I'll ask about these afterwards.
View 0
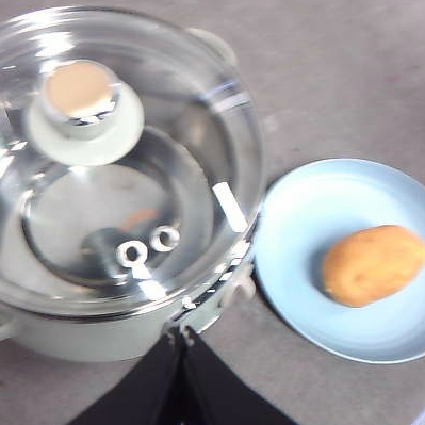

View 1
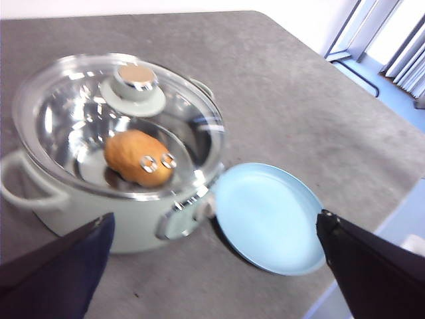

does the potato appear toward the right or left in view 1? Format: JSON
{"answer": "left"}
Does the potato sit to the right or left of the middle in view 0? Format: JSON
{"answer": "right"}
